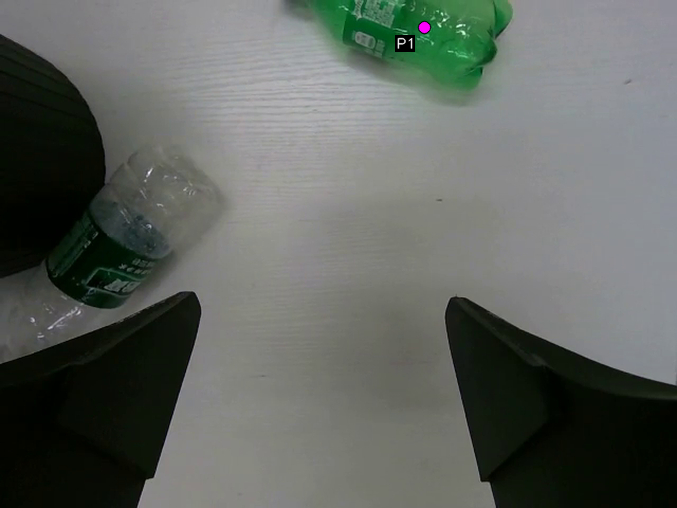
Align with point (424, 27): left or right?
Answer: right
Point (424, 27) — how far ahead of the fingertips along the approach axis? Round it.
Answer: 20 centimeters
